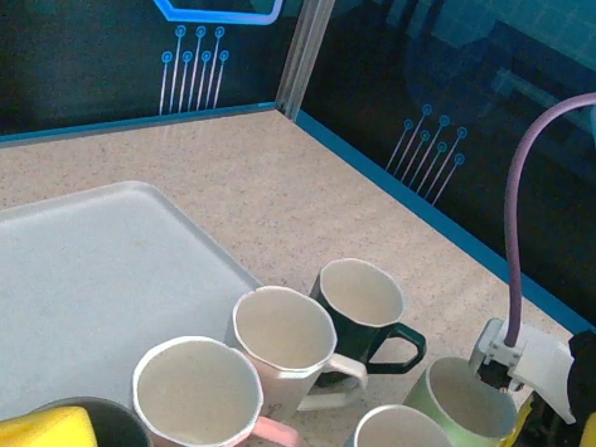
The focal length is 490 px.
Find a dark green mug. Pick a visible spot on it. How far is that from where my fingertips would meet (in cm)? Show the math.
Where the fingertips would meet: at (335, 437), depth ≈ 9.3 cm
Dark green mug: at (361, 299), depth ≈ 47.6 cm
Ahead = object depth − fingertip depth = 47.6 − 9.3 = 38.3 cm
Right of the fingertips ≈ 3.0 cm
Down from the fingertips ≈ 0.6 cm
Distance = √(ahead² + right² + down²) = √(38.3² + 3.0² + 0.6²) = 38.4 cm
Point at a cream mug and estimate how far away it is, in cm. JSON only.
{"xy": [285, 334], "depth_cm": 42.0}
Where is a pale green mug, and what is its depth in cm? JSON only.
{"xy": [461, 399], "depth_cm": 43.2}
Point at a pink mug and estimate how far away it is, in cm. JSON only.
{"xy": [197, 397], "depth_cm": 34.9}
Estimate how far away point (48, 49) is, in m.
0.603
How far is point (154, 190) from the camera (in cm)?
61.1
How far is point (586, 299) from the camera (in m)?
0.747
